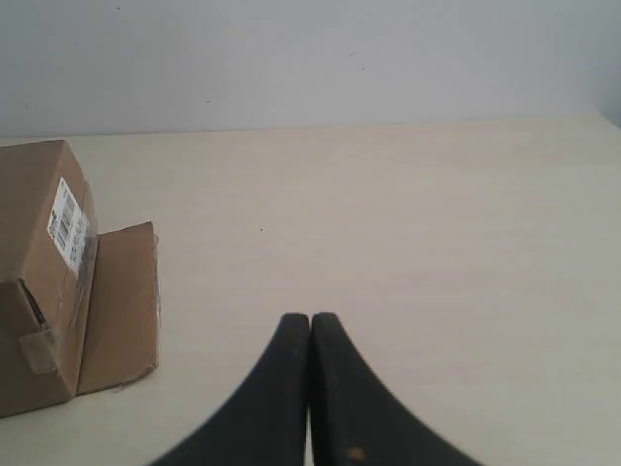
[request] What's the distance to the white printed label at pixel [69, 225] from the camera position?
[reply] It's about 36.4 centimeters away.
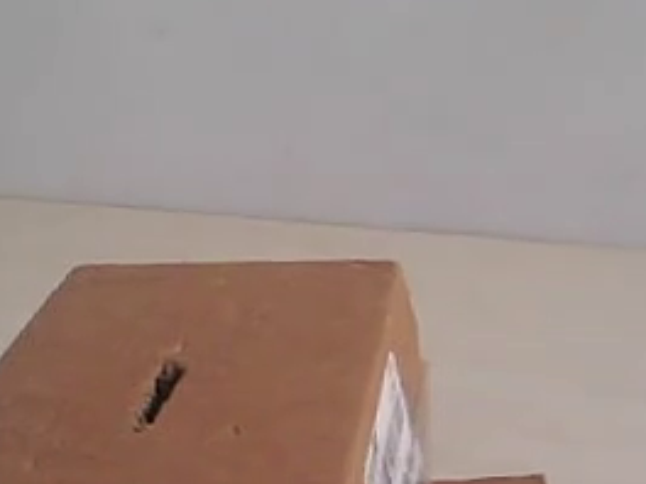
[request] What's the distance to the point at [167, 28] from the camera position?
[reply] It's about 76.7 centimeters away.
